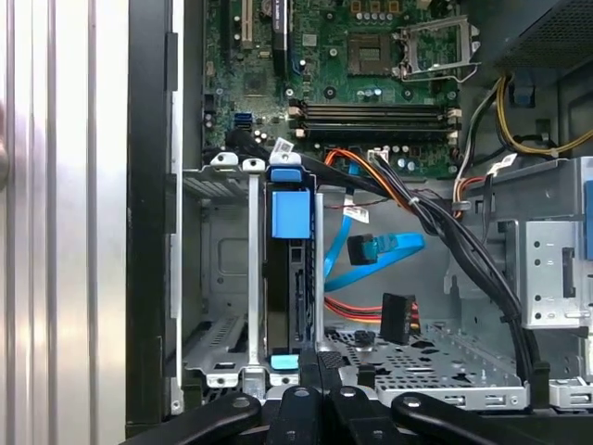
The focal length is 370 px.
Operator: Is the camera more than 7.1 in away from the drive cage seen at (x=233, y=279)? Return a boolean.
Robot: True
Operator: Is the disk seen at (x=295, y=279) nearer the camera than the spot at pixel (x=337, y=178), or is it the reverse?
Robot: The disk seen at (x=295, y=279).
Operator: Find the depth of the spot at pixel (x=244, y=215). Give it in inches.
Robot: About 14.1 in.
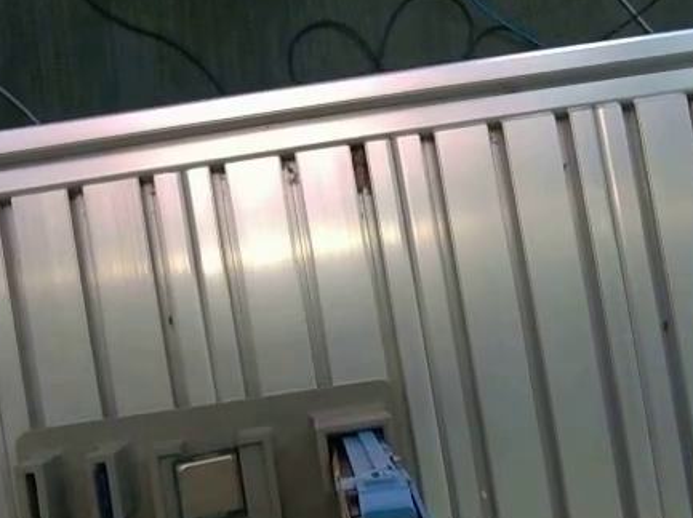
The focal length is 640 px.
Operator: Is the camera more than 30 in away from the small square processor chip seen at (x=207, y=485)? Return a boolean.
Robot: False
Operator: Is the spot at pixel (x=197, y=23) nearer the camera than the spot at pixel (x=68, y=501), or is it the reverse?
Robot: The spot at pixel (x=68, y=501).
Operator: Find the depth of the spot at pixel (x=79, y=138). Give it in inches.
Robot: About 14.0 in.
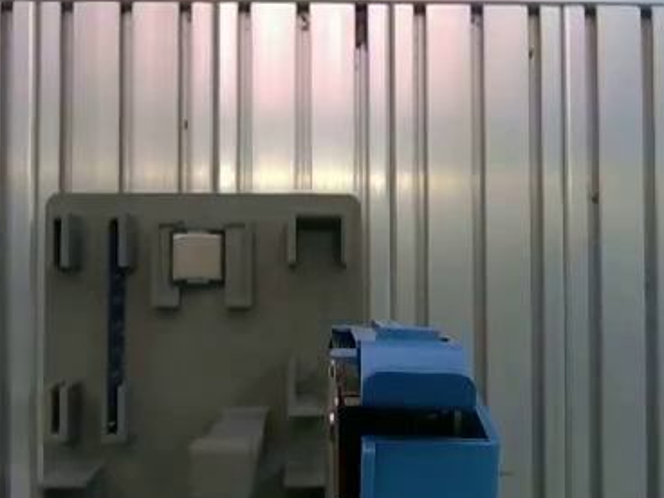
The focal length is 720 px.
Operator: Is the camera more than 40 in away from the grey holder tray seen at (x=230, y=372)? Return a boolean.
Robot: False
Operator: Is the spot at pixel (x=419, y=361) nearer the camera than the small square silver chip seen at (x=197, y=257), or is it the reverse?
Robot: The spot at pixel (x=419, y=361).
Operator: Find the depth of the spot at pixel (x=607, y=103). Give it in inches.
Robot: About 19.6 in.
